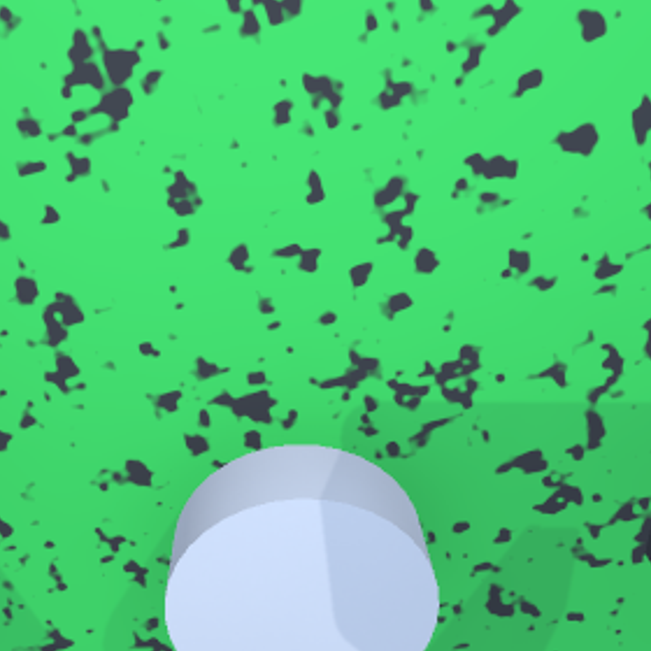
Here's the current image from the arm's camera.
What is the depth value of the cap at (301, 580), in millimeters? 111 millimeters
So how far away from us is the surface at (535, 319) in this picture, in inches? 4.4 inches
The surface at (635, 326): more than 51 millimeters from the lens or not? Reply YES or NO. YES
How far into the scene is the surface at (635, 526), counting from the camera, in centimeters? 12.8 centimeters
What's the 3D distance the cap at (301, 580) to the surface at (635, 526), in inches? 2.1 inches
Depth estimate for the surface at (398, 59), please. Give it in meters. 0.095 meters
